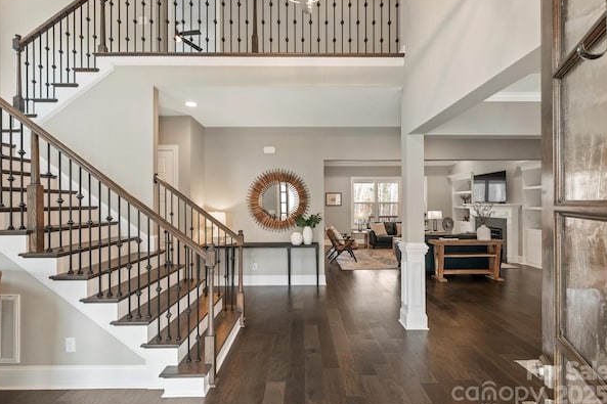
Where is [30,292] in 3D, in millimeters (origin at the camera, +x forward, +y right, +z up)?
(2798, -2151, -710)

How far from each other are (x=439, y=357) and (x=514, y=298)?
282 cm

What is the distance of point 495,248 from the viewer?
666 centimetres

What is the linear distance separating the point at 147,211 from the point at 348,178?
994 cm

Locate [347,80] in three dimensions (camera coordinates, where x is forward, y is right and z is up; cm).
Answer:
(425, 53, 146)

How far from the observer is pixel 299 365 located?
3.12m

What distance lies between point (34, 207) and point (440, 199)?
1154cm

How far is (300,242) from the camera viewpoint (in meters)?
6.05

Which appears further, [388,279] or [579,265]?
[388,279]

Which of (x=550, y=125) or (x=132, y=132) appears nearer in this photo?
(x=550, y=125)

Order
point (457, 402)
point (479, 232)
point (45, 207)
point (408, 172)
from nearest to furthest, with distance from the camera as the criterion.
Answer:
point (457, 402)
point (45, 207)
point (408, 172)
point (479, 232)

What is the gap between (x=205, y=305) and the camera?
388 cm

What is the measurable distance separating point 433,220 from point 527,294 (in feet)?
21.2

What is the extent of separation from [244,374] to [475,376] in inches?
75.5

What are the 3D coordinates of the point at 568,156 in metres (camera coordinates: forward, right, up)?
(0.82, 0.61, 0.10)

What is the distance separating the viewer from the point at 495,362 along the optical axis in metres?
3.18

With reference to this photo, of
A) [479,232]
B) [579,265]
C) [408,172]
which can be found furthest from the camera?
[479,232]

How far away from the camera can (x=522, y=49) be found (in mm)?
1880

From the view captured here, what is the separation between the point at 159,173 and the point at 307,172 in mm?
2464

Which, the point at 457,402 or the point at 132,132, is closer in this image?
the point at 457,402

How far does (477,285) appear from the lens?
6.19m

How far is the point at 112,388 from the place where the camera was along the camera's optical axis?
281 cm

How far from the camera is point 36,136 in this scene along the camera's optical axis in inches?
110
